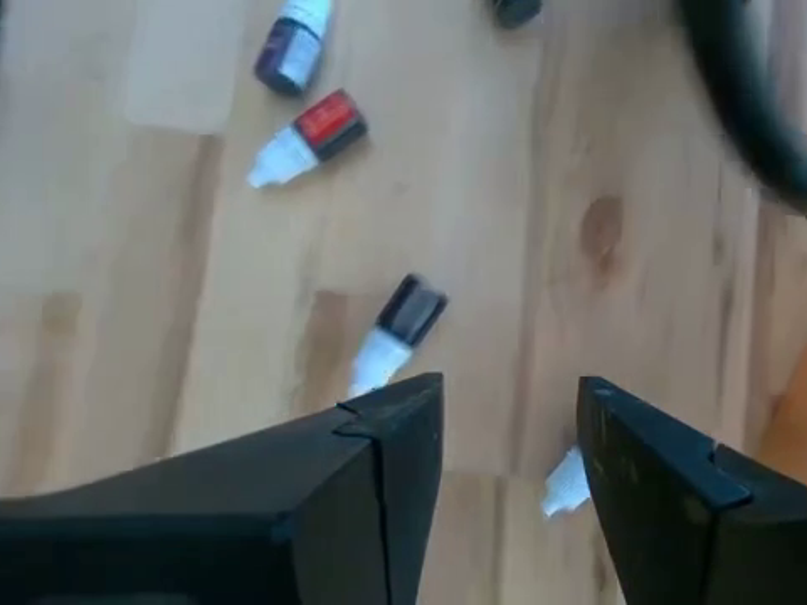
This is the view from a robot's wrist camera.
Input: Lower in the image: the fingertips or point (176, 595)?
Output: Point (176, 595).
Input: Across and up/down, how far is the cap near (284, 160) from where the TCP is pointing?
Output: Left by 7.8 centimeters, then up by 3.5 centimeters.
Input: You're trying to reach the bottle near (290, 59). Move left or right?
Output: Left.
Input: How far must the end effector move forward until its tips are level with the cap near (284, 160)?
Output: 11.0 centimeters.
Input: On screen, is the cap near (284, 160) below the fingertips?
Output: No.
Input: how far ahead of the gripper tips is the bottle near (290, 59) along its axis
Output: 12.3 centimeters.
